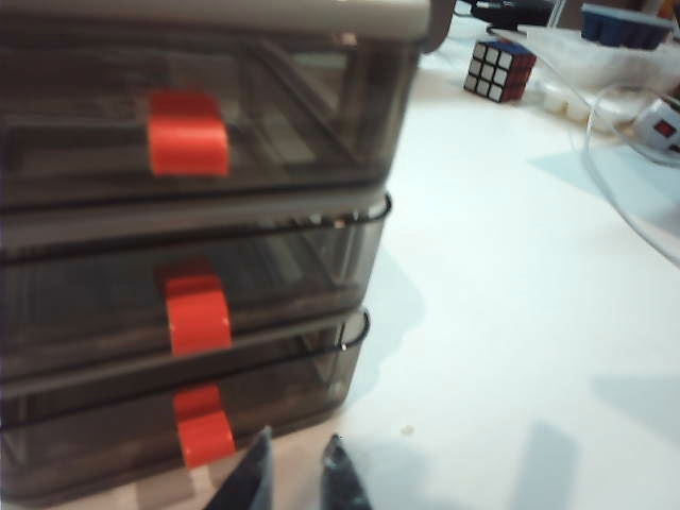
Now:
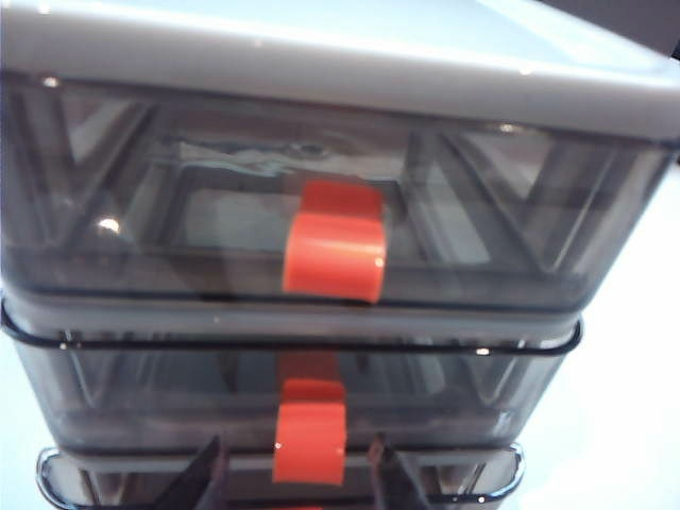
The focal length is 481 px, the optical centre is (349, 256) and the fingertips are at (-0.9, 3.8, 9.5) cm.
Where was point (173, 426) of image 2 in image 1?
[67, 346]
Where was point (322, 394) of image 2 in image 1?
[201, 287]
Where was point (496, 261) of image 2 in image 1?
[321, 158]
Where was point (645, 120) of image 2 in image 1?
[397, 27]
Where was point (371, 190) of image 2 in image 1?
[210, 97]
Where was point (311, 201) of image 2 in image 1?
[160, 106]
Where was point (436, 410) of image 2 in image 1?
[297, 295]
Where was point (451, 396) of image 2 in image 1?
[307, 283]
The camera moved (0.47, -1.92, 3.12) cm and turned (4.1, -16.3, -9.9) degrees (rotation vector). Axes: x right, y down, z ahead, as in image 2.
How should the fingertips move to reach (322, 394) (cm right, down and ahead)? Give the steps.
Same point in image 1: (201, 287)
Lens distortion: small
Without the rotation = (201, 287) rotated by (-4.1, 16.3, 9.9) degrees = (335, 306)
Parallax in y = 306 - 394 = -88 px
Pixels from centre = 306 - 256 = 50 px
Depth = (focal length × move down - pixels from centre × move ahead) / parallax = (481 × (-1.92) - 50 × 3.12) / (-88) = (-923.52 - 156) / (-88) = -1079.52 / (-88) = 12.3 cm
Right of the camera = (x - centre x) × depth / focal length = (322 - 349) × 12.3 / 481 = -0.7 cm
Down from the camera = (y - centre y) × depth / focal length = (394 - 256) × 12.3 / 481 = 3.5 cm
From the fingertips = (right, down, depth) - fingertips = (-0.7, 3.5, 12.3) - (-0.9, 3.8, 9.5) = (0.2, -0.3, 2.8) cm
If I closed now, would that point be between the fingertips? no
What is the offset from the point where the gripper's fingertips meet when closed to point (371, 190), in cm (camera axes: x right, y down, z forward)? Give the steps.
Same point in image 1: (210, 97)
Lens distortion: small
Without the rotation = (210, 97) rotated by (-4.1, 16.3, 9.9) degrees = (376, 130)
Parallax in y = 130 - 190 = -60 px
Pixels from centre = 130 - 256 = -126 px
Depth = (focal length × move down - pixels from centre × move ahead) / parallax = (481 × (-1.92) - (-126) × 3.12) / (-60) = (-923.52 - (-393.12)) / (-60) = -530.4 / (-60) = 8.8 cm
Right of the camera = (x - centre x) × depth / focal length = (371 - 349) × 8.8 / 481 = 0.4 cm
Down from the camera = (y - centre y) × depth / focal length = (190 - 256) × 8.8 / 481 = -1.2 cm
From the fingertips = (right, down, depth) - fingertips = (0.4, -1.2, 8.8) - (-0.9, 3.8, 9.5) = (1.3, -5.0, -0.7) cm
If I closed now, would that point be between the fingertips? no
